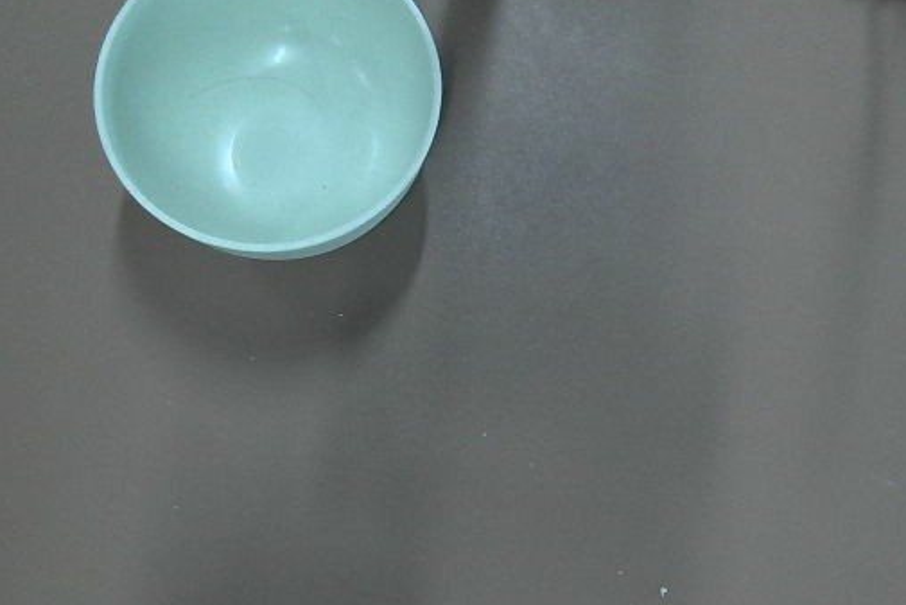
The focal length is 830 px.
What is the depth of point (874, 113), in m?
0.388
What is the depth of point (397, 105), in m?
0.356
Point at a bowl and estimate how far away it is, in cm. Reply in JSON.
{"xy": [268, 117], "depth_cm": 37.5}
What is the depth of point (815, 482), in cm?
35.9
